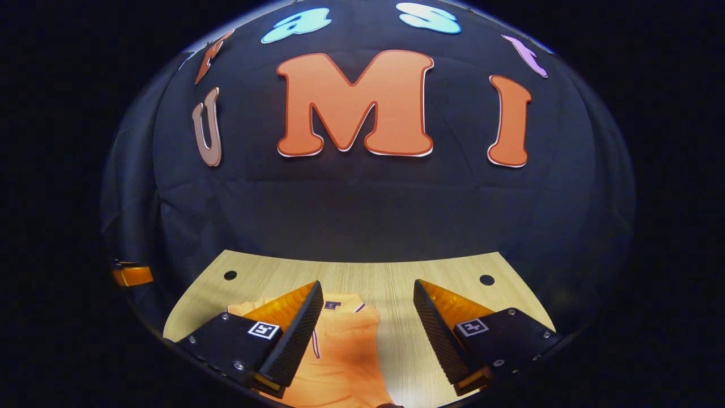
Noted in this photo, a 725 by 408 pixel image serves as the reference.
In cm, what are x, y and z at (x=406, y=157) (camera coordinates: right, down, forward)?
(10.3, -13.9, 40.2)

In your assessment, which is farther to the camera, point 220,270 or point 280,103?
point 220,270

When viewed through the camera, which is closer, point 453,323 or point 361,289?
point 453,323

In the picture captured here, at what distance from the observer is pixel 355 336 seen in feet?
1.023

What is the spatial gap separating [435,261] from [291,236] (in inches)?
19.64

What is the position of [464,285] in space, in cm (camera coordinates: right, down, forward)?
(31.0, 26.2, 44.7)

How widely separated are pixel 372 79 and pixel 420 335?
66.5 centimetres

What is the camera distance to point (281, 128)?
14.76 inches

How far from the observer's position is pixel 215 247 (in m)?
0.606

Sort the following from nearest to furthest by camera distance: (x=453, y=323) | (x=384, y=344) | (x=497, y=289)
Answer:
(x=453, y=323), (x=384, y=344), (x=497, y=289)

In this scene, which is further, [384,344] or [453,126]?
[453,126]

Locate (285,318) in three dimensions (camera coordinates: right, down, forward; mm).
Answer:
(-49, 77, 87)

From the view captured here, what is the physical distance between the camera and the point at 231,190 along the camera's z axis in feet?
1.561

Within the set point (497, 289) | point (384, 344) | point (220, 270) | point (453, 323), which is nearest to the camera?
point (453, 323)

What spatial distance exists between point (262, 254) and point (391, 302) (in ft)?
1.677

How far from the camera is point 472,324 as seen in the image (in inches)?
2.48

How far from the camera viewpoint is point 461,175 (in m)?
0.416

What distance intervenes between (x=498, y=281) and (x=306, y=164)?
70.0cm

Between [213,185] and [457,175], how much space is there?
0.768 m

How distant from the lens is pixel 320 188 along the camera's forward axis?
1.506 feet

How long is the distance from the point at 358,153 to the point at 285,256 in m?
0.483

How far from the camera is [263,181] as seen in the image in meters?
0.453

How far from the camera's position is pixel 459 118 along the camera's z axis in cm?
33.8
